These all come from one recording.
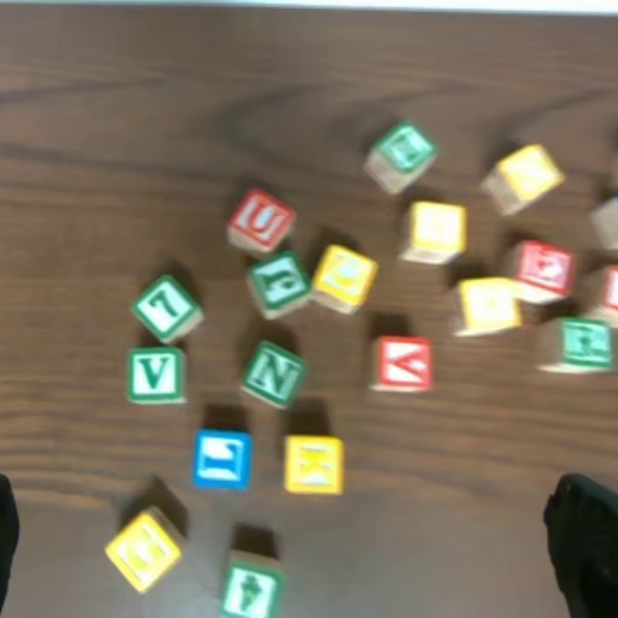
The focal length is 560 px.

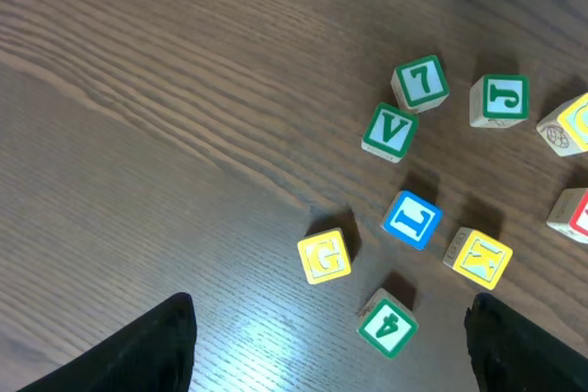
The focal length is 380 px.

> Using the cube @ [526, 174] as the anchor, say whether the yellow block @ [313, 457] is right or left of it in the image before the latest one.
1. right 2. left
2
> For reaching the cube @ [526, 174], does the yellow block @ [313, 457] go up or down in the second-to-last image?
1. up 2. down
1
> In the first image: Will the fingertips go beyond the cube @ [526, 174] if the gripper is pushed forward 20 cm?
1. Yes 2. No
2
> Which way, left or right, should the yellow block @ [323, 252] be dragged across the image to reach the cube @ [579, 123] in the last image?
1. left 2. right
2
